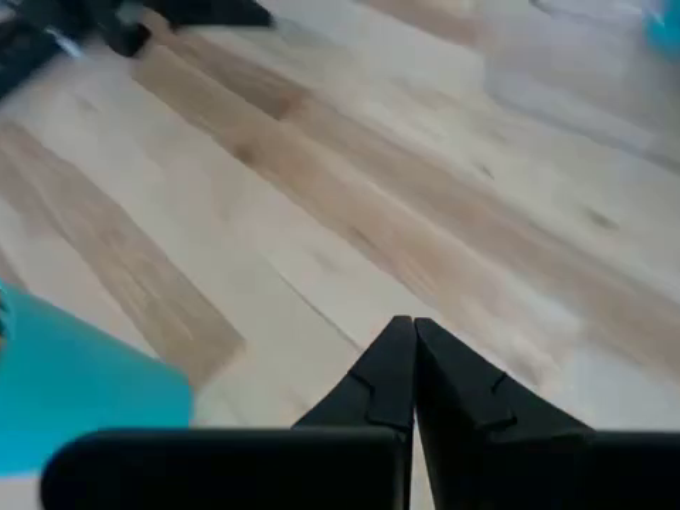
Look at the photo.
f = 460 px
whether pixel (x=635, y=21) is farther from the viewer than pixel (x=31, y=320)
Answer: Yes.
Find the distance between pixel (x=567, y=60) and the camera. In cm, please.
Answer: 31.1
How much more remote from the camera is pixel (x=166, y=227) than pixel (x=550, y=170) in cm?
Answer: 6.9
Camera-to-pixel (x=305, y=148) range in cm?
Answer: 34.5
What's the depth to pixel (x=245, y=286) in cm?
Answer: 30.6
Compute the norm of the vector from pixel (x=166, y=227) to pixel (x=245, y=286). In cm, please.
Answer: 8.9
